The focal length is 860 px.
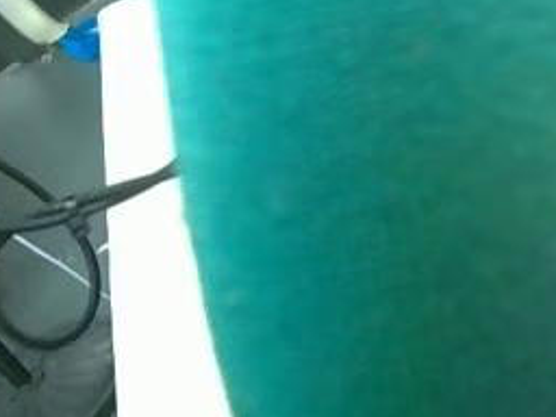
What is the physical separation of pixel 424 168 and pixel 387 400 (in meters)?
0.015

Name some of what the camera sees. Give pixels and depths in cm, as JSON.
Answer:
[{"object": "teal strap", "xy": [441, 155], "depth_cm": 5.2}]

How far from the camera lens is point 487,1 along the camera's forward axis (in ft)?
0.166

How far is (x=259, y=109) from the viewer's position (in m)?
0.054

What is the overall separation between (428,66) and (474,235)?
0.035 feet

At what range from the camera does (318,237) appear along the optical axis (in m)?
0.054

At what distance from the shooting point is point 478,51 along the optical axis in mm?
51

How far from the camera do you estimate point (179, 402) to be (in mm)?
366

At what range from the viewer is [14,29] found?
12.68 inches

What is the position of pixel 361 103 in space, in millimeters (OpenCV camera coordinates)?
(5, -6, 52)

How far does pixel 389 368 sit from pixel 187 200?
18mm

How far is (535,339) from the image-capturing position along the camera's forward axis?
0.052m

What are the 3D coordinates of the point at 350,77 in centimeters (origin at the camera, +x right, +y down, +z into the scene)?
(0.4, -0.8, 5.2)

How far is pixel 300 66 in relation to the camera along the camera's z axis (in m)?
0.053
